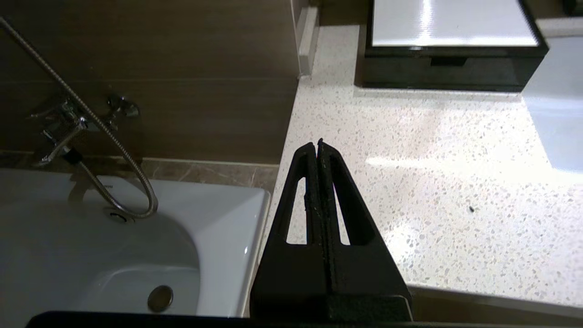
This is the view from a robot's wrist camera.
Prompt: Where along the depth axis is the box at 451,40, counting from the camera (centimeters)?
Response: 38.0 centimeters

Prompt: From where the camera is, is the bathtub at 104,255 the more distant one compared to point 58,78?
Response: yes

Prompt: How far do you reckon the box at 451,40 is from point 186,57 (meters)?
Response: 0.393 meters

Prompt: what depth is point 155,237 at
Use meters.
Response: 0.756 meters

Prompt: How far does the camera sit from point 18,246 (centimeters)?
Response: 73.9 centimeters

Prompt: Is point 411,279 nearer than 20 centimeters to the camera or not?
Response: no

